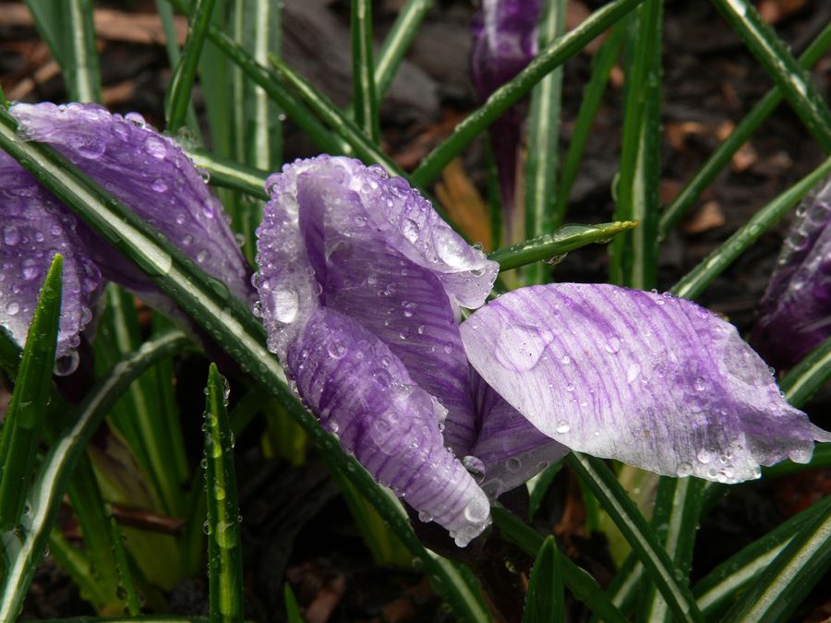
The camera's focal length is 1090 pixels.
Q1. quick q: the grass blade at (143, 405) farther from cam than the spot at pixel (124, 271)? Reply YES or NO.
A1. YES

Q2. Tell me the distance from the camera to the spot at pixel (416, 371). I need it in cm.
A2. 9.4 centimeters

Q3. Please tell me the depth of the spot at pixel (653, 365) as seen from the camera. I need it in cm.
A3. 8.8 centimeters

